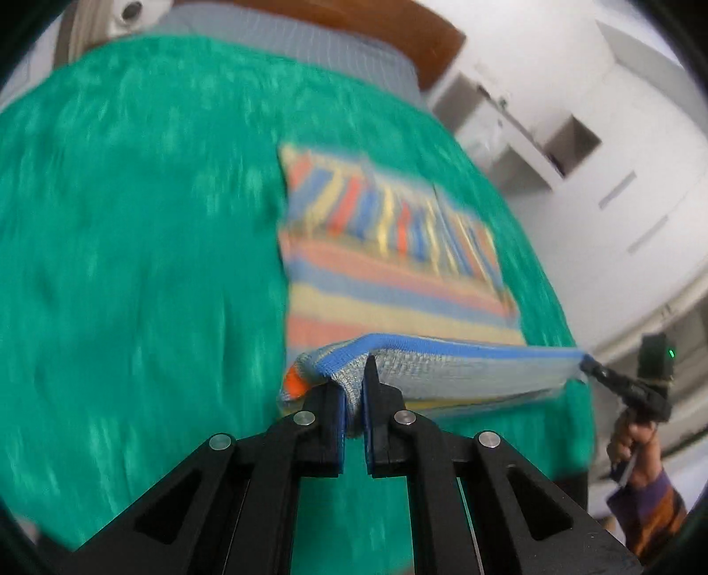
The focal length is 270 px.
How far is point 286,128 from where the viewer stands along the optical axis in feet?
1.217

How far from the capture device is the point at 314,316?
0.227m

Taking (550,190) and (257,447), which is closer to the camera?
(257,447)

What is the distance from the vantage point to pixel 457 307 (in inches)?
12.86

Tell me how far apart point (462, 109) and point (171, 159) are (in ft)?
5.790

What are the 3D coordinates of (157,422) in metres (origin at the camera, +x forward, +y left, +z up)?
(0.134, 0.130, -0.088)

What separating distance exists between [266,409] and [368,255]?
0.190m

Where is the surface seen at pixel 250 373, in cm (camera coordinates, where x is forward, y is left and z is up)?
(18.1, 7.2, -5.8)

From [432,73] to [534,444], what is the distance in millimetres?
1896

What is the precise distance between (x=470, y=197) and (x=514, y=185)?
7.000 ft

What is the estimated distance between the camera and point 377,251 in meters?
0.308

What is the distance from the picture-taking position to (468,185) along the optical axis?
611 mm

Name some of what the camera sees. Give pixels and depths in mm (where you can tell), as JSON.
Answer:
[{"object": "grey striped sheet", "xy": [309, 40]}, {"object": "green bedspread", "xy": [132, 247], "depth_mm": 173}, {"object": "small striped knit garment", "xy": [390, 265], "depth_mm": 305}]

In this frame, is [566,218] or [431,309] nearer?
[431,309]

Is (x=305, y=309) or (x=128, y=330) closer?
(x=128, y=330)

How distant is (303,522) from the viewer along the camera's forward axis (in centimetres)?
13.9

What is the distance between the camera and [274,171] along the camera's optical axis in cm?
30.0

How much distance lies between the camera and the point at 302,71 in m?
0.605
